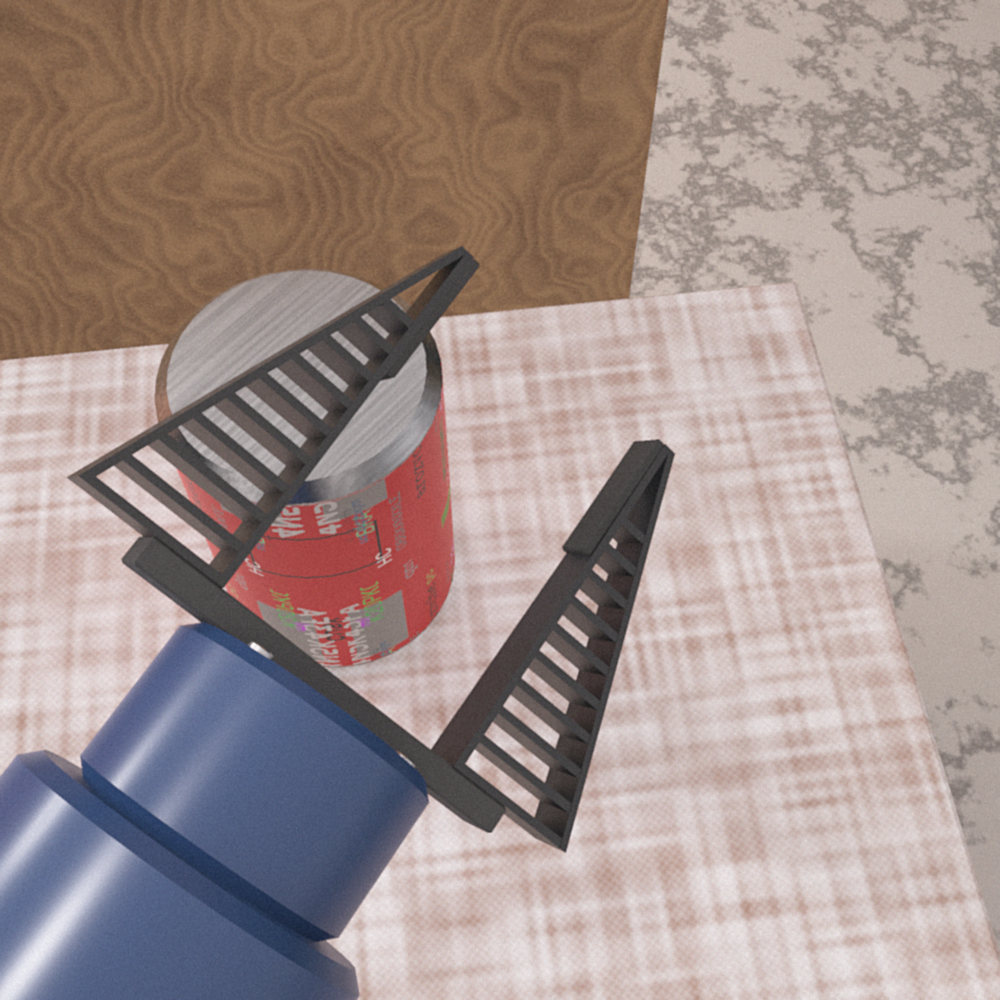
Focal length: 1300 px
Which is closer to the camera if you compare the can at (361, 499) and pixel (692, 173)? Tell me briefly.
Answer: The can at (361, 499), by the look of it.
Based on this photo, what's the distance between pixel (574, 579) and the can at (361, 499) in mm? Tell me briefly.
Answer: ~81 millimeters
Depth to pixel (557, 756), please. Report lengths in mm. Answer in a sentence.
Answer: That's 257 millimeters.
Is pixel (574, 579) or pixel (193, 336) the nearer one? Answer in a sentence.
Answer: The closer one is pixel (574, 579).
When you look at this photo, can you tell me which of the two, pixel (494, 705) or pixel (337, 553), is positioned farther away from the camera that took it? Tell me briefly.
Answer: Looks like pixel (337, 553).
Need depth of pixel (855, 106) from the camera. Report lengths in mm. Tell me briefly.
Answer: Depth: 1399 millimeters.
What distance separates pixel (494, 705) from pixel (855, 106) in mm? Tell me briefly.
Answer: Just about 1296 millimeters.
How far would I have to move to get from pixel (557, 756) to pixel (337, 553) in a straight line in mm? Answer in a sentence.
Answer: They're about 107 millimeters apart.
